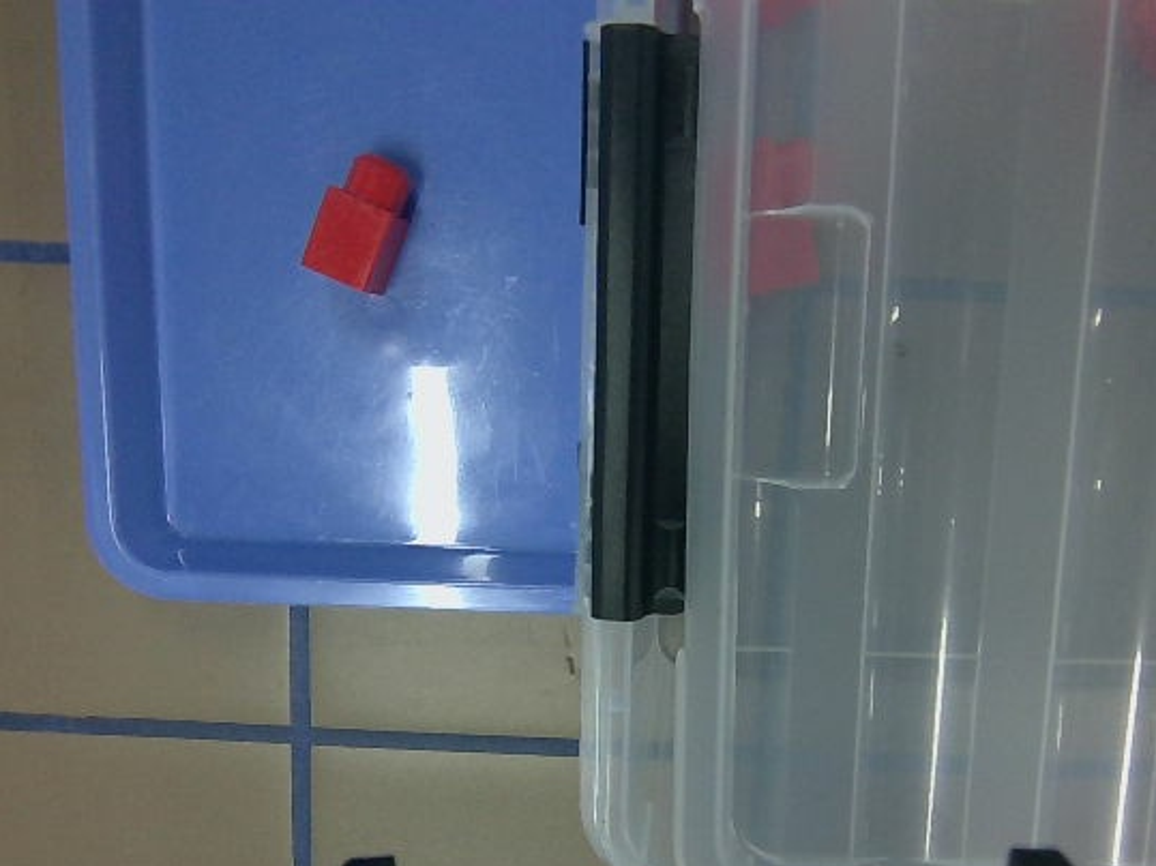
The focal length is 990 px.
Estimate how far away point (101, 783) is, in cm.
52.1
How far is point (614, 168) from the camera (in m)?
0.29
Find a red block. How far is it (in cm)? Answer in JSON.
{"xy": [352, 247], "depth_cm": 43.6}
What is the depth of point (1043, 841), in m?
0.34
